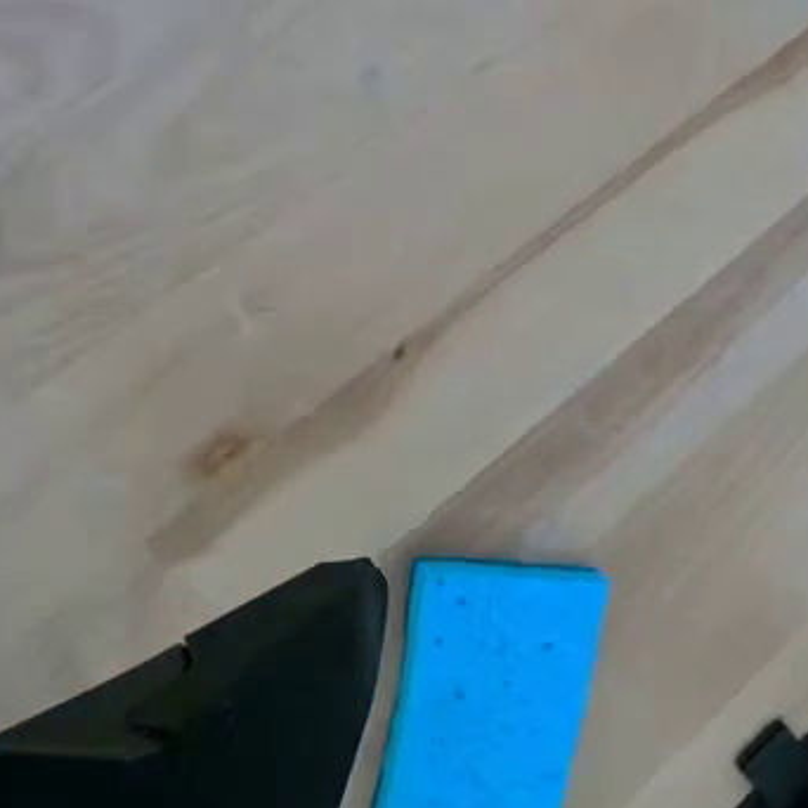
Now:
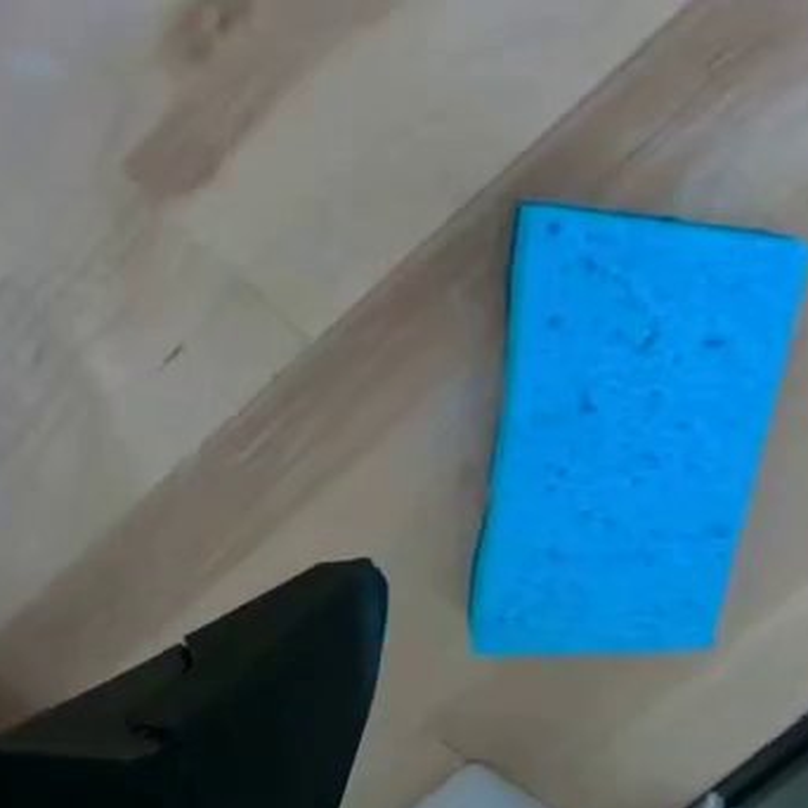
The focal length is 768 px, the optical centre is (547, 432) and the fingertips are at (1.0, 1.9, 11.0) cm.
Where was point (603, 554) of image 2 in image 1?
[470, 801]
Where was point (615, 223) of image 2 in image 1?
[479, 572]
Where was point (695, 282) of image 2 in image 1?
[532, 609]
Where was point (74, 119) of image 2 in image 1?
[117, 513]
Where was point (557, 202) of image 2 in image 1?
[440, 556]
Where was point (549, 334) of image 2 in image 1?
[435, 649]
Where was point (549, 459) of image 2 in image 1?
[432, 734]
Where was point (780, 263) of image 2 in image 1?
[588, 592]
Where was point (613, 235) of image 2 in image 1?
[477, 581]
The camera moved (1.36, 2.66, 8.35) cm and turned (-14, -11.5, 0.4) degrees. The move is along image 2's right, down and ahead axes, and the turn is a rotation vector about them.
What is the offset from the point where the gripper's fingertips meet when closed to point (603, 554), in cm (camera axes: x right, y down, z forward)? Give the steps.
Same point in image 1: (470, 801)
Lens distortion: small, but the point shifts too little to triangulate reliably
Depth ≈ 18.0 cm
Right of the camera = (x − centre x) × depth ÷ focal length = (603 − 547) × 18.0 ÷ 768 = 1.3 cm
Down from the camera = (y − centre y) × depth ÷ focal length = (554 − 432) × 18.0 ÷ 768 = 2.9 cm
From the fingertips = (right, down, depth) − fingertips = (1.3, 2.9, 18.0) − (1.0, 1.9, 11.0) = (0.3, 1.0, 7.0) cm
Between the fingers? no
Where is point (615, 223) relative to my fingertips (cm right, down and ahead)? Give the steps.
Same point in image 1: (479, 572)
Lens distortion: small
Corrected for the turn = (479, 572) rotated by (14, 11.5, -0.4) degrees = (635, 382)
Parallax in y = 382 − 223 = 159 px
Pixels from centre = 382 − 432 = -50 px
Depth = (focal length × move down − pixels from centre × move ahead) ÷ parallax = (768 × 2.66 − (-50) × 8.35) ÷ 159 = (2042.88 − (-417.5)) ÷ 159 = 2460.38 ÷ 159 = 15.5 cm
Right of the camera = (x − centre x) × depth ÷ focal length = (615 − 547) × 15.5 ÷ 768 = 1.4 cm
Down from the camera = (y − centre y) × depth ÷ focal length = (223 − 432) × 15.5 ÷ 768 = -4.2 cm
From the fingertips = (right, down, depth) − fingertips = (1.4, -4.2, 15.5) − (1.0, 1.9, 11.0) = (0.4, -6.1, 4.5) cm
Between the fingers? no
